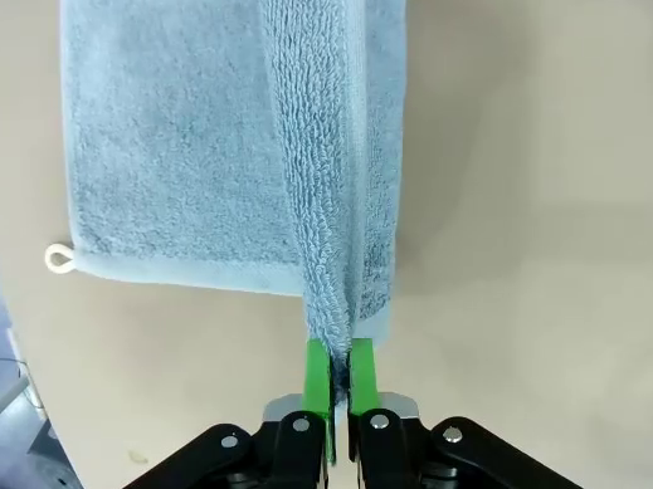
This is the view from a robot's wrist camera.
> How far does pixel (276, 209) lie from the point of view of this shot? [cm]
about 25.0 centimetres
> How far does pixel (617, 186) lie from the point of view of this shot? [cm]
about 21.4 centimetres
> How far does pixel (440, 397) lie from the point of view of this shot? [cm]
about 27.8 centimetres
